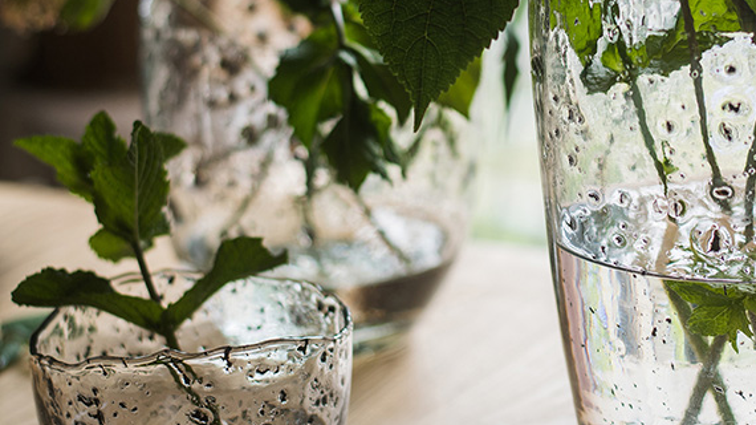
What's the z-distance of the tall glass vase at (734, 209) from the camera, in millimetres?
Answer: roughly 686 mm
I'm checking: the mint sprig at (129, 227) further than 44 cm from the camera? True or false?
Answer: true
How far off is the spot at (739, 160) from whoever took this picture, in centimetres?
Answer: roughly 68.3 cm
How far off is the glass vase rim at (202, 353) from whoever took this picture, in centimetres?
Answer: roughly 71.5 cm
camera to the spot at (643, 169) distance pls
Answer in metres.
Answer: roughly 0.696 m
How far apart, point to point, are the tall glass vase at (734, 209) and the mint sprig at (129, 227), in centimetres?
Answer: roughly 25.7 cm
